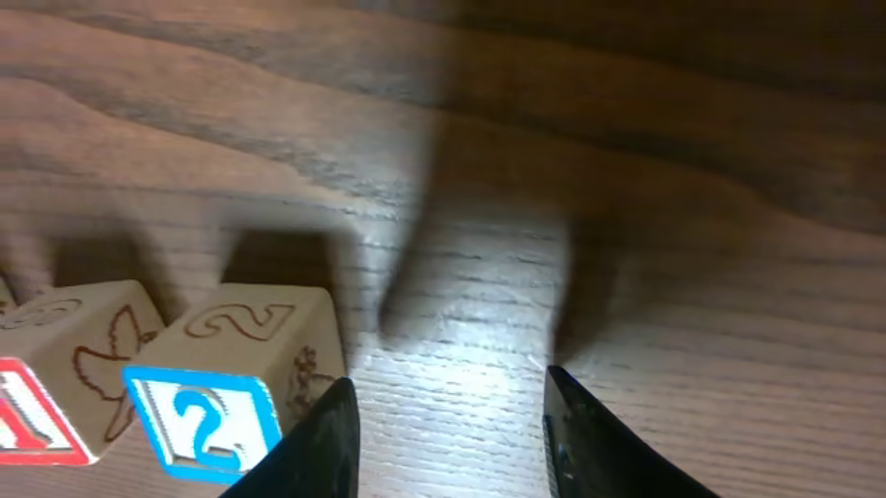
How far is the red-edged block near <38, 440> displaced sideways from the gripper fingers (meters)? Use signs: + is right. -0.085
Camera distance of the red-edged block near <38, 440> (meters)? 0.095
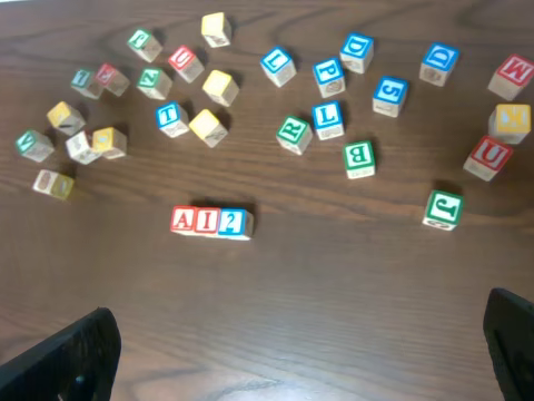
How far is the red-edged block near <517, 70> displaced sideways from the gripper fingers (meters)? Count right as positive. +0.235
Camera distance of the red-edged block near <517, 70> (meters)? 0.373
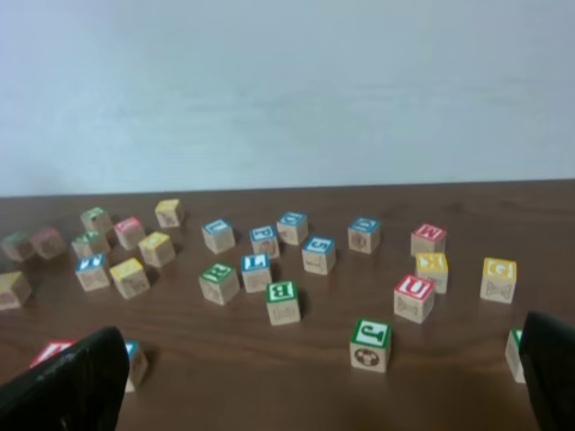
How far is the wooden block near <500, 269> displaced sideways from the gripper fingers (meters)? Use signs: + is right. +0.184
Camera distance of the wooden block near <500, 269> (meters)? 0.386
